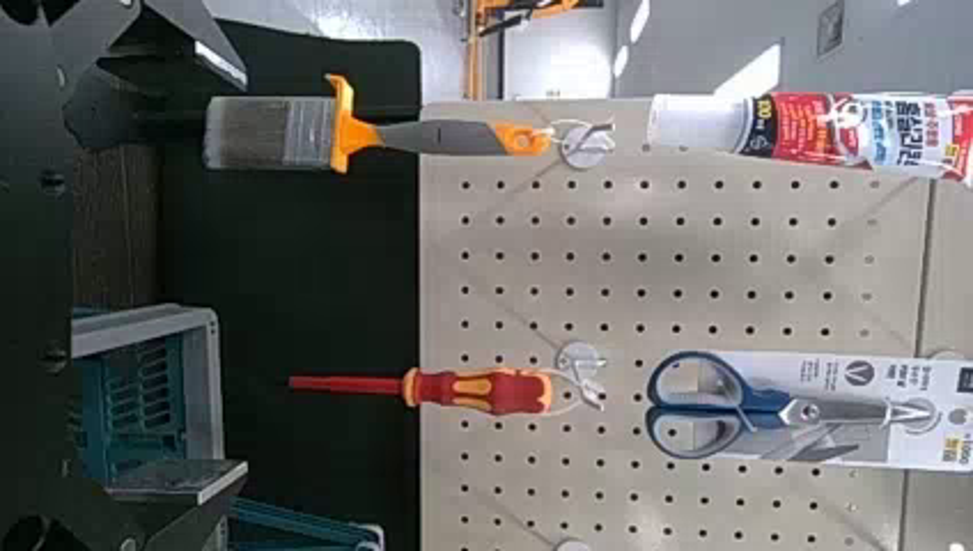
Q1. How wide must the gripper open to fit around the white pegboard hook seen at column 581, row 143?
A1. Around 4.4 cm across.

